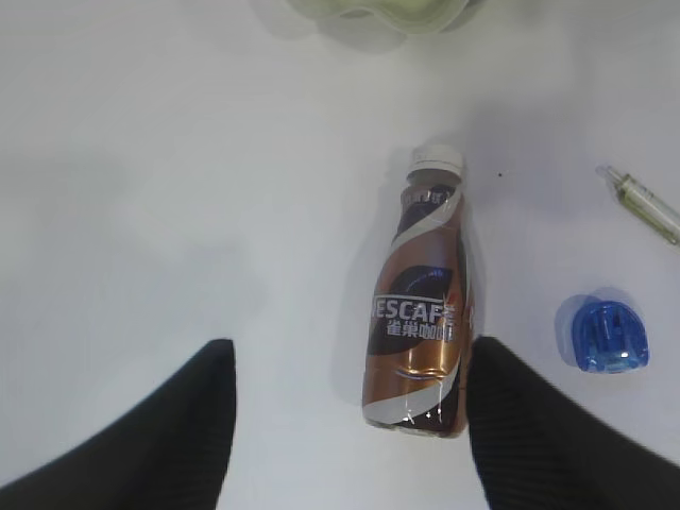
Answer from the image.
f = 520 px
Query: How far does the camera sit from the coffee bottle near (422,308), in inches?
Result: Maybe 10.8 in.
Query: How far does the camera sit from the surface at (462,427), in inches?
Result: Maybe 10.8 in.
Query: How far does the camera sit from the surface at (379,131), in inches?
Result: Maybe 13.9 in.
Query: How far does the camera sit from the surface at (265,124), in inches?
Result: Maybe 14.4 in.
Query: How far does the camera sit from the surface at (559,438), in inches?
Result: Maybe 3.1 in.
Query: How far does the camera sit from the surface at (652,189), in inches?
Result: Maybe 12.7 in.
